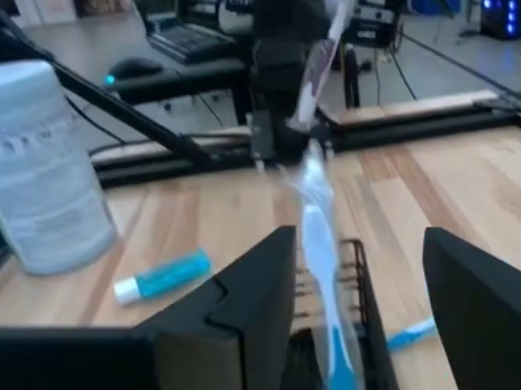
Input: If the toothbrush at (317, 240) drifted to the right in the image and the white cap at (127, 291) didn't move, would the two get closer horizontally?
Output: No
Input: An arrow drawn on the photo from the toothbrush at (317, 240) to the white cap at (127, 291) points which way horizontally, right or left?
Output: Left
